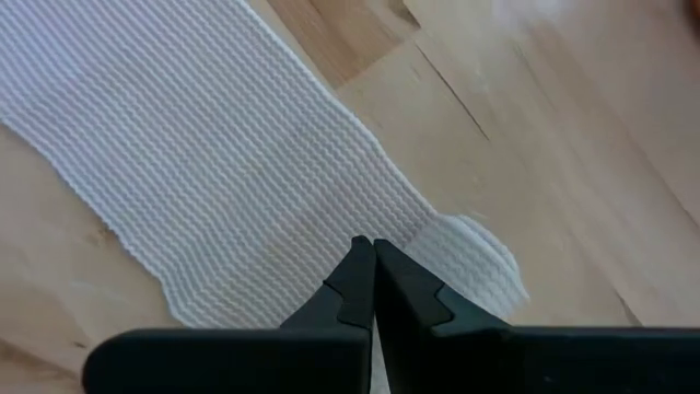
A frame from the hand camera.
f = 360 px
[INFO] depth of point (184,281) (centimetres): 14
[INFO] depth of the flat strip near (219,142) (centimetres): 14
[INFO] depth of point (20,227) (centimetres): 14
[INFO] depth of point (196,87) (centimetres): 14
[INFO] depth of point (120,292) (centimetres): 14
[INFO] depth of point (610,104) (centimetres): 15
